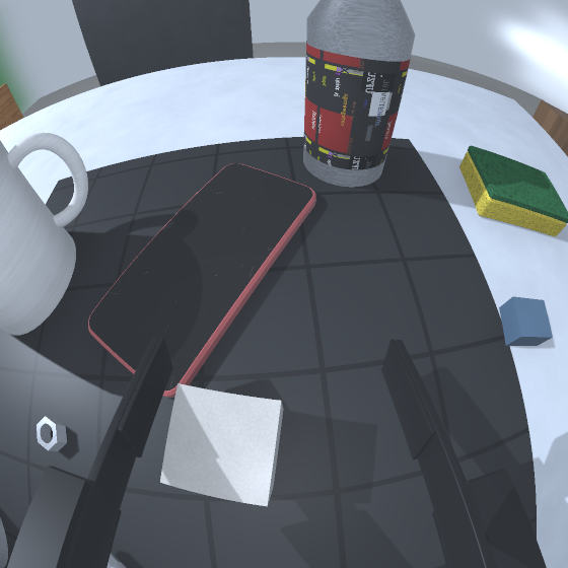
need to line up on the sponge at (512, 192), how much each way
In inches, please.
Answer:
6.6 inches to the right; 2.3 inches up
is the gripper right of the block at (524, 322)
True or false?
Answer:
false
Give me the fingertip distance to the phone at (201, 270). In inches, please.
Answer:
~2.6 inches
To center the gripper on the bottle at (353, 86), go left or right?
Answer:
right
